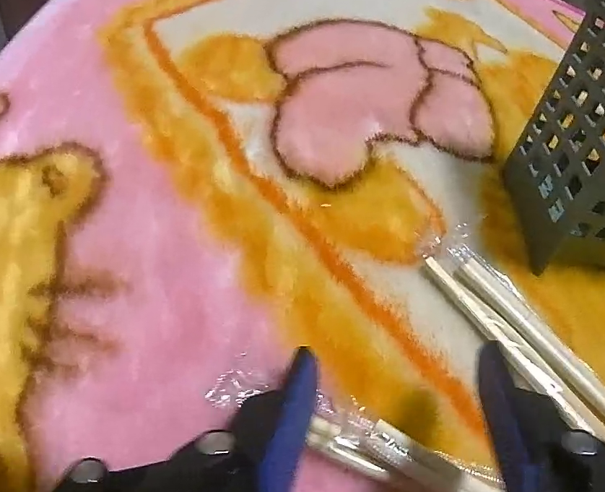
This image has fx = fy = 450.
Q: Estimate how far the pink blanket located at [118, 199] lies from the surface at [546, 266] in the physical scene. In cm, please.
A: Around 18 cm, point to point.
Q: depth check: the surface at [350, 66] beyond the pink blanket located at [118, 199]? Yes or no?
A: Yes
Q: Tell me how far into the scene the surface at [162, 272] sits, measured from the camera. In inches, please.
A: 6 in, roughly.
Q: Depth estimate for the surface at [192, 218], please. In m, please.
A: About 0.16 m.
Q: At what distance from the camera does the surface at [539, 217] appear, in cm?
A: I'd say 18 cm.
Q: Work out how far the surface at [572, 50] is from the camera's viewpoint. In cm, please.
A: That's 15 cm.
